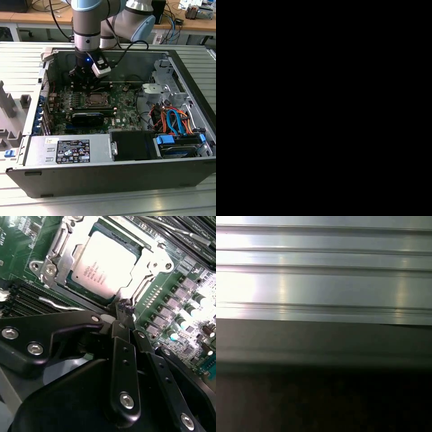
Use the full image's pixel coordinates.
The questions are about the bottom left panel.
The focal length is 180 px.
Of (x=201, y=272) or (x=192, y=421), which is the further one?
(x=201, y=272)

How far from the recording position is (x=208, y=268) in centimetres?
14.7

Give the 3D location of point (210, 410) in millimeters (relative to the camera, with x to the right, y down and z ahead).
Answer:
(48, 41, 83)

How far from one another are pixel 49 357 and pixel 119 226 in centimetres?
10.9

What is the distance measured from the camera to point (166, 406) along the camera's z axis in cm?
7.1

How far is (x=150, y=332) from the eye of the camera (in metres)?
0.18

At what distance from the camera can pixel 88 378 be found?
76mm

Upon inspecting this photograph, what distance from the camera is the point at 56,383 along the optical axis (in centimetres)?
6.9

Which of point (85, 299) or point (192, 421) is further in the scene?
point (85, 299)

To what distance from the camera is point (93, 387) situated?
2.90 inches

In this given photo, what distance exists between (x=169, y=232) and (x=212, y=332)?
9.9cm

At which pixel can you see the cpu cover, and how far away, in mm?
[153, 261], 141 mm

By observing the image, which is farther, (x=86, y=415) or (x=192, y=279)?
(x=192, y=279)

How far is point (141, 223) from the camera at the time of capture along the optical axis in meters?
0.13

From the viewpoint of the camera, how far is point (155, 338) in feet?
0.59

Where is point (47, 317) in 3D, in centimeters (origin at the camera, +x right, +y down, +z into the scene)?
(-3.2, -0.4, 9.3)

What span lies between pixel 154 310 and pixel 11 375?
13.1 cm

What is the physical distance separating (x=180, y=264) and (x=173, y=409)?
0.12 m
